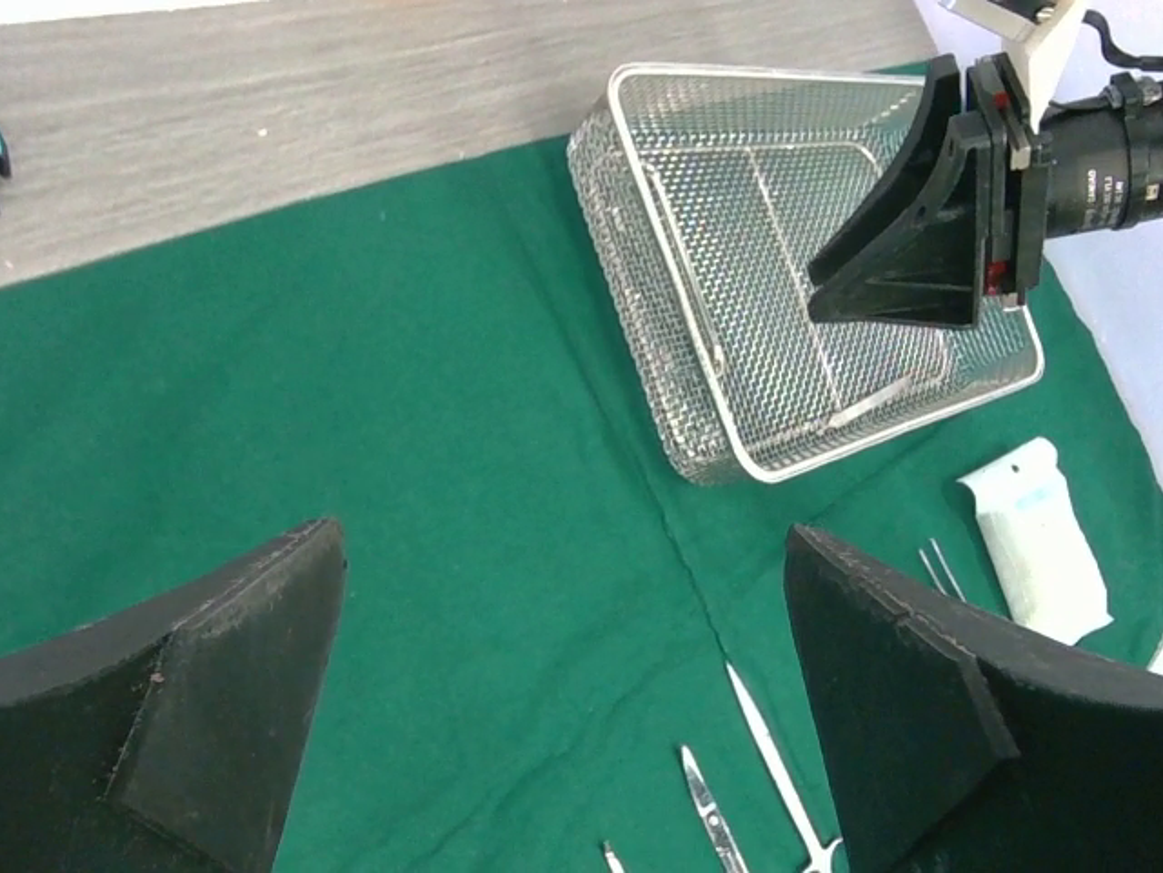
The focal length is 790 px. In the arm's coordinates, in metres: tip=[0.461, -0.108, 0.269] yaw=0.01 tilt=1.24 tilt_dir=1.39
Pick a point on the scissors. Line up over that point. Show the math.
Scissors: at (769, 753)
Spot straight below the gripper: (304, 629)
Offset right in the image ≈ 0.276 m
Offset up in the image ≈ -0.062 m
Image right, in the arm's axes = (cos(yaw), sin(yaw)) = (cos(0.01), sin(0.01)) = (1.000, 0.010)
Image up, in the arm's axes = (-sin(yaw), cos(yaw)) = (-0.010, 1.000)
Move = offset right × image right + offset up × image up = 0.276 × (1.000, 0.010) + (-0.062) × (-0.010, 1.000) = (0.277, -0.059) m
Goal = tip + move = (0.461, -0.108) + (0.277, -0.059) = (0.738, -0.167) m
Length of the move = √(0.277² + (-0.059)²) = 0.283 m
Lined up before moving (within 0.02 m)? 0.283 ≥ 0.02, so no
